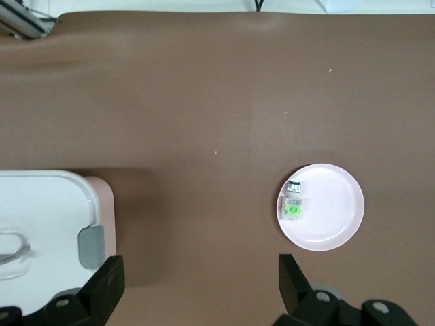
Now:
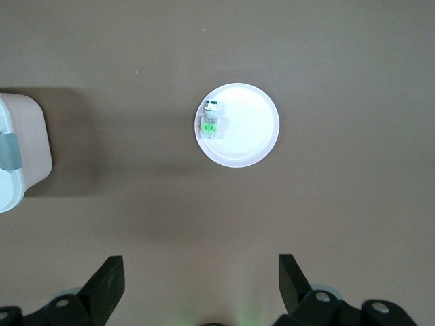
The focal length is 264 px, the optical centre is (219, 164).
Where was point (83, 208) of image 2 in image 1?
[144, 300]
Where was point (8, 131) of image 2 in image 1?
[96, 223]
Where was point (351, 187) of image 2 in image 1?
out of view
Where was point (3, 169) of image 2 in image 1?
[86, 267]
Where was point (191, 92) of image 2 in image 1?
[271, 172]
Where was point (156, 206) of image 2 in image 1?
[228, 296]
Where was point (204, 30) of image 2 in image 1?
[286, 112]
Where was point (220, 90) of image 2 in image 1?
[303, 171]
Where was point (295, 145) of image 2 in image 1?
[378, 224]
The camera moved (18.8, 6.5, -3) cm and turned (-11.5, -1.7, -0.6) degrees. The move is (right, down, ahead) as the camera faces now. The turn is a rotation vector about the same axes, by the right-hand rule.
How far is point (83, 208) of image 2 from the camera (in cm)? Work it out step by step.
Same point in image 1: (144, 300)
Lens distortion: small
With the camera's turn undone = (144, 300) rotated by (11.5, 1.7, 0.6) degrees = (157, 237)
Disparity in x = 157 − 83 = 74 px
Pixels from centre = 157 − 219 = -62 px
Depth = (focal length × move right − pixels from centre × move ahead) / disparity = (264 × 18.8 − (-62) × (-3)) / 74 = (4963.2 − 186) / 74 = 4777.2 / 74 = 64.6 cm
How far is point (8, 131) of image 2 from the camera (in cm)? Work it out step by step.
Same point in image 1: (96, 223)
Lens distortion: small
With the camera's turn undone = (96, 223) rotated by (11.5, 1.7, 0.6) degrees = (108, 167)
Disparity in x = 108 − 8 = 100 px
Pixels from centre = 108 − 219 = -111 px
Depth = (focal length × move right − pixels from centre × move ahead) / disparity = (264 × 18.8 − (-111) × (-3)) / 100 = (4963.2 − 333) / 100 = 4630.2 / 100 = 46.3 cm
